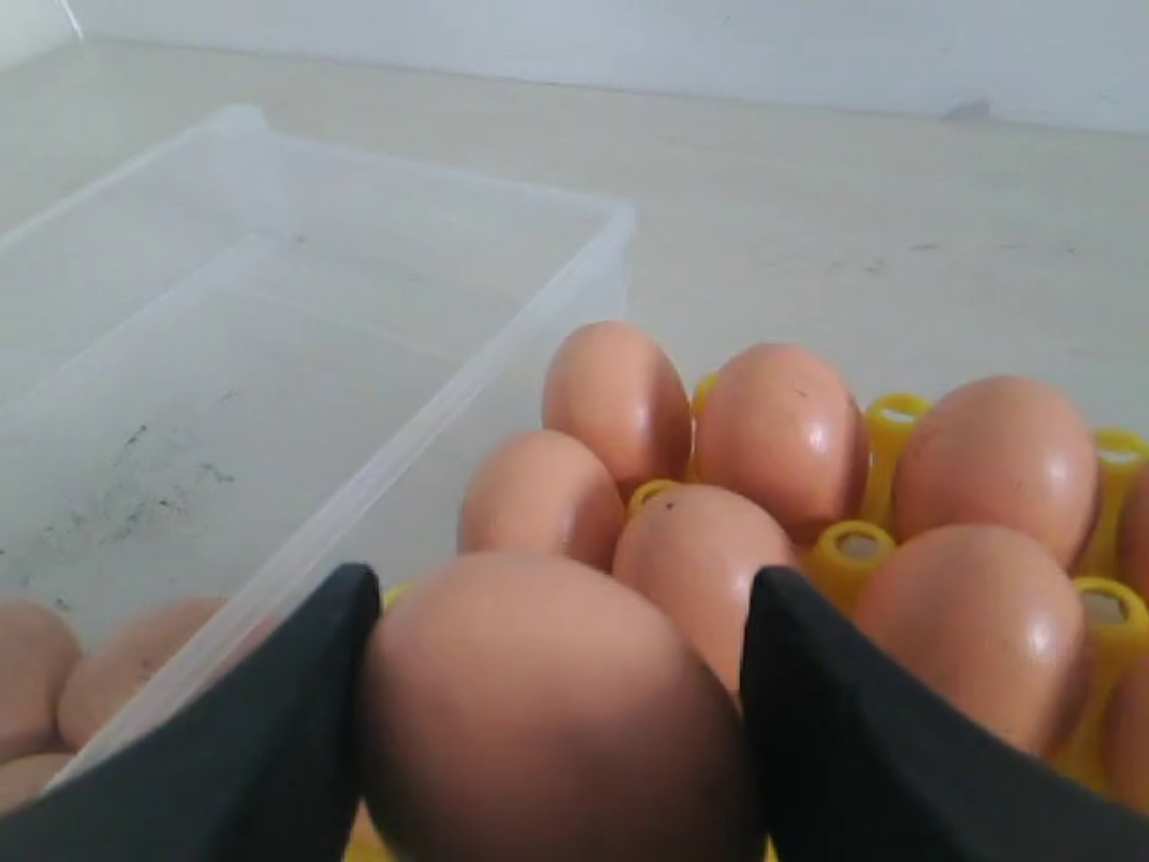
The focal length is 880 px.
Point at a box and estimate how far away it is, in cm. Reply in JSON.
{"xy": [273, 336], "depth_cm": 39.0}
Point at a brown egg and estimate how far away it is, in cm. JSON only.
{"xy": [544, 722], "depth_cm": 8.4}
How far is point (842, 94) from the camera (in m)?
0.474
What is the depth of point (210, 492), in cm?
31.9
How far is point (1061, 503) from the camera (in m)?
0.184
